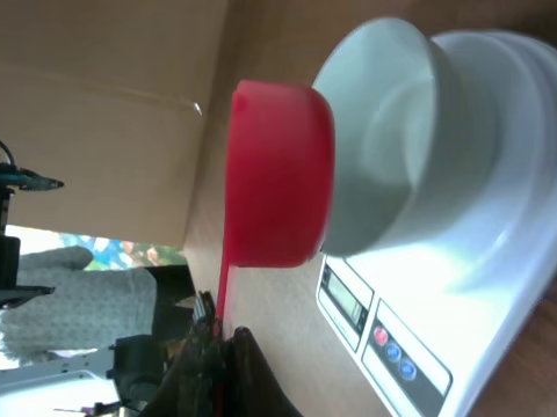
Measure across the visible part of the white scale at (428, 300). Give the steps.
Real size ≈ 21.5 cm
Edges: (380, 396), (549, 47)
Size in pixels = √((549 − 380)² + (396 − 47)²) = 388 px
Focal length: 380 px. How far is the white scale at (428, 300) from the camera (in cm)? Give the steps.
Depth = focal length × real size / size in pixels = 380 × 21.5 / 388 = 21.1 cm
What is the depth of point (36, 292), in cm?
32.9
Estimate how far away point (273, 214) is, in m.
0.096
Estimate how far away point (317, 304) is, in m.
0.363
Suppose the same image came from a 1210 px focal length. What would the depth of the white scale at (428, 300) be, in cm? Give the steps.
Depth = focal length × real size / size in pixels = 1210 × 21.5 / 388 = 67.0 cm
